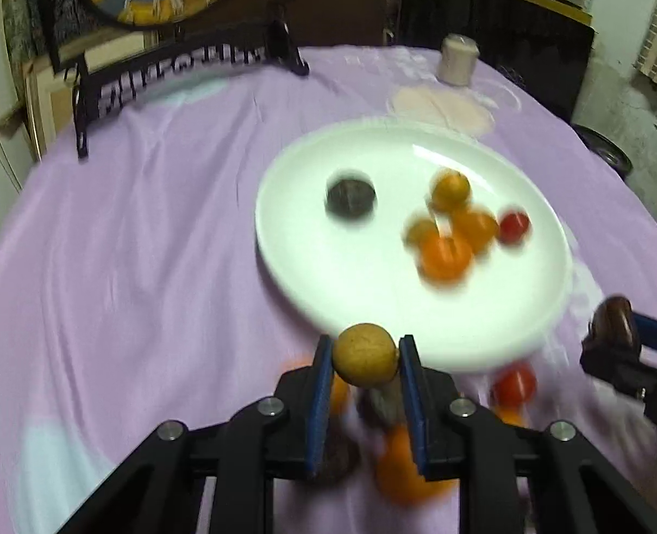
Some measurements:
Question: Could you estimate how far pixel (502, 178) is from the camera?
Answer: ~29.2 centimeters

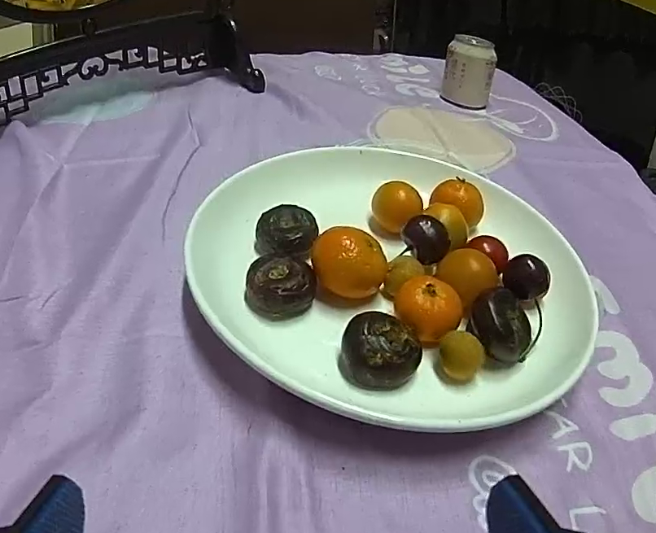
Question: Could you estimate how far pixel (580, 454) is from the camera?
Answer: ~23.0 centimeters

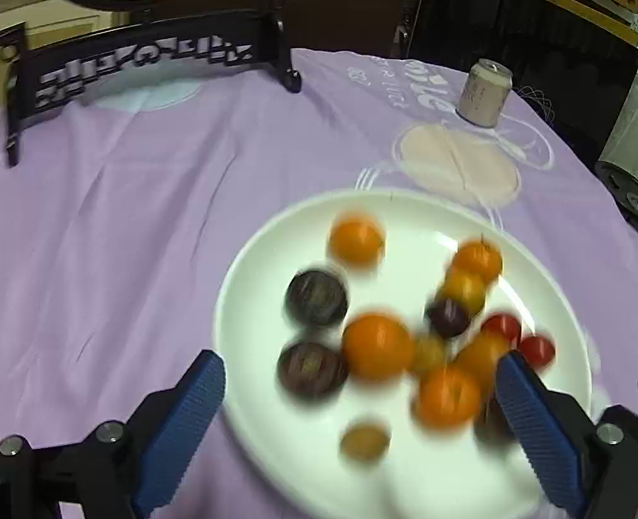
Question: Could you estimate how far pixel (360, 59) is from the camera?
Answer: ~59.7 centimeters

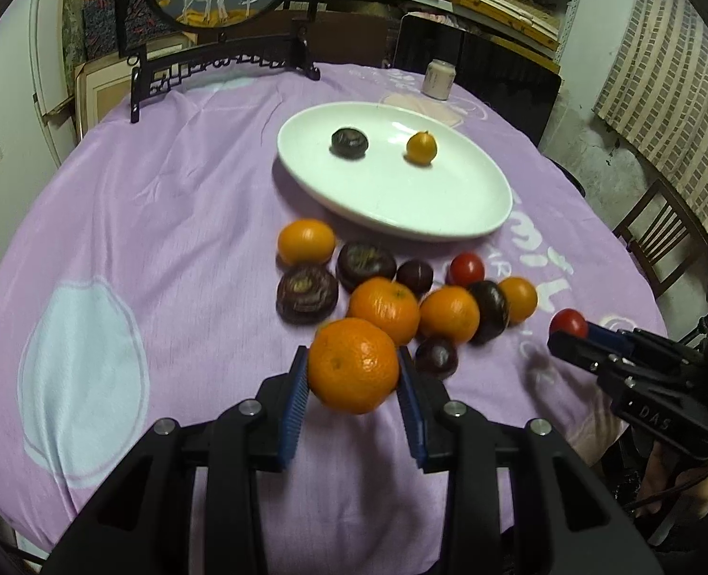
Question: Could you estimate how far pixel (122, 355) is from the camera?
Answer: ~13.9 centimeters

